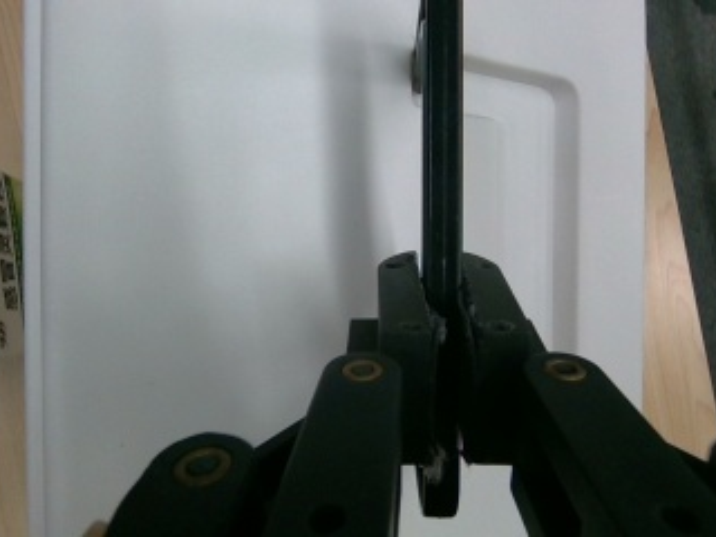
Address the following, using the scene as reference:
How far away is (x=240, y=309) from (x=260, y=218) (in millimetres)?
32

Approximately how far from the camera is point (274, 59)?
17.2 centimetres

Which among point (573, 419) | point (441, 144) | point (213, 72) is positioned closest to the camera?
point (573, 419)

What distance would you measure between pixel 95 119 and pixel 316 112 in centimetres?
6.9

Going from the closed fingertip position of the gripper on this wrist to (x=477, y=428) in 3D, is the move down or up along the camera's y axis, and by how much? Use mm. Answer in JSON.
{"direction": "down", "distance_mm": 21}

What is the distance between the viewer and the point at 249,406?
0.547 feet

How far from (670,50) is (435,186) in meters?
1.45

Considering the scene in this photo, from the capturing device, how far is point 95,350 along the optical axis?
151 millimetres

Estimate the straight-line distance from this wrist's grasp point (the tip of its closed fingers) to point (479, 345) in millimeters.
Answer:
33

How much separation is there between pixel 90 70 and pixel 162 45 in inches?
0.92

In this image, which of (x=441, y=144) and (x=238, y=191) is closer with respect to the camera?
(x=441, y=144)

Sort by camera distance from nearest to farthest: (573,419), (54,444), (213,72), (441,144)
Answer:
(573,419), (441,144), (54,444), (213,72)

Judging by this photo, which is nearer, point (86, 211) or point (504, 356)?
point (504, 356)

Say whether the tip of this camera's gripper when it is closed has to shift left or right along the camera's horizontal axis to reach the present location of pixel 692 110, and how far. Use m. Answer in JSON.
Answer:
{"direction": "right", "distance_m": 0.855}

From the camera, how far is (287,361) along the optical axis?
17.1cm

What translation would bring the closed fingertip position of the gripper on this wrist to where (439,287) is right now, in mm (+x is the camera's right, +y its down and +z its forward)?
(-1, -3, -16)

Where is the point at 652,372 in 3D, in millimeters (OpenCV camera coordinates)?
(241, 85, 379)

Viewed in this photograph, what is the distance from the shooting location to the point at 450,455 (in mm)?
90

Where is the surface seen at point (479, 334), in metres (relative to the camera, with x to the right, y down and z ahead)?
(0.020, 0.011, 0.079)

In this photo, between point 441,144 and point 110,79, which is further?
point 110,79

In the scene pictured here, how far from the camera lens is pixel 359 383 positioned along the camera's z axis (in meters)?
0.07

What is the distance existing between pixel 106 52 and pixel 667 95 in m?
1.39

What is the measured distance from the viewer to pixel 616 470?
5.2 cm

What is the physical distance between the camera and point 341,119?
0.581 ft

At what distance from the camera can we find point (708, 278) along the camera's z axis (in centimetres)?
118.9

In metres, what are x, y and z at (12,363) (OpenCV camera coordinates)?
(-0.186, 0.051, 0.276)

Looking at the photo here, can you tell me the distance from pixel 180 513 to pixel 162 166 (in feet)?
0.43
